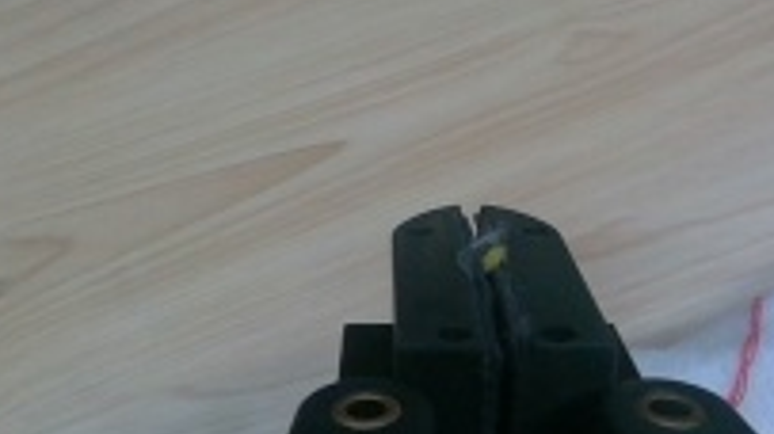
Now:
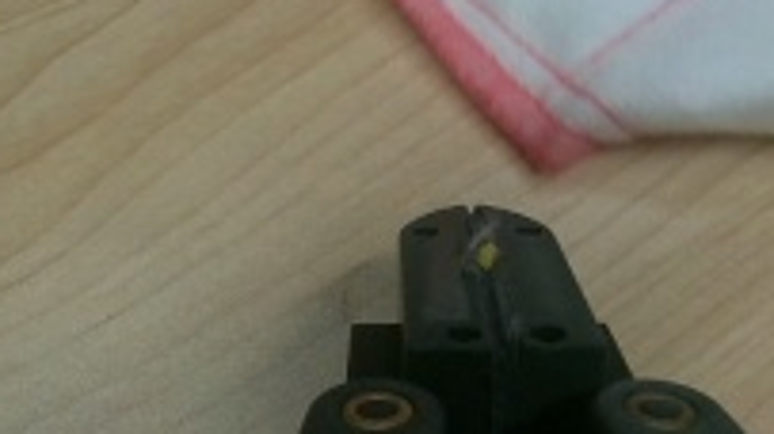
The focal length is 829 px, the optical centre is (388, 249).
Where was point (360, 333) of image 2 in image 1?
on the gripper
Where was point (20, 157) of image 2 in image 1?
out of view
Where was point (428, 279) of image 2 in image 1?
on the gripper
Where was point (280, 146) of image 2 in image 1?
out of view
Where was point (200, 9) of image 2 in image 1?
out of view
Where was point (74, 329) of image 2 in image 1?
out of view
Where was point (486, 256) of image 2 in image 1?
on the gripper
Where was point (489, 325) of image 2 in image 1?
on the gripper
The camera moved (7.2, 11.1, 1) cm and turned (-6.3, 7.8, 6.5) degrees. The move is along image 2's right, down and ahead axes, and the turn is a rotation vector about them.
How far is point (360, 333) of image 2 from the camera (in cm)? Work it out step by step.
Same point in image 1: it moves with the camera, so can't triangulate
Depth ≈ 8.9 cm
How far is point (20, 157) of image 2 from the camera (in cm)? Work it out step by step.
Same point in image 1: out of view, so can't triangulate
Depth ≈ 12.5 cm
